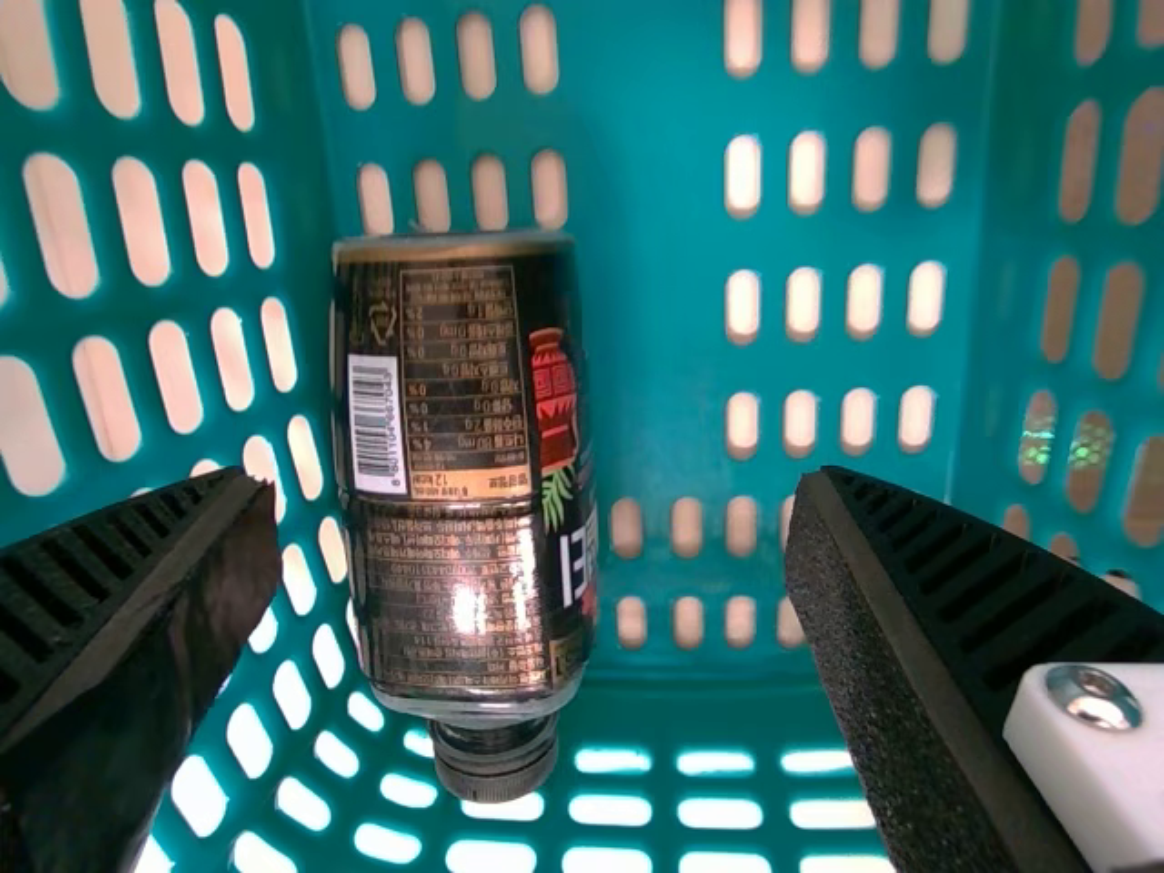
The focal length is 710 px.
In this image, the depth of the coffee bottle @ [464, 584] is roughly 6.9 inches.
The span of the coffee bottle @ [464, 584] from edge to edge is 2.5 inches.
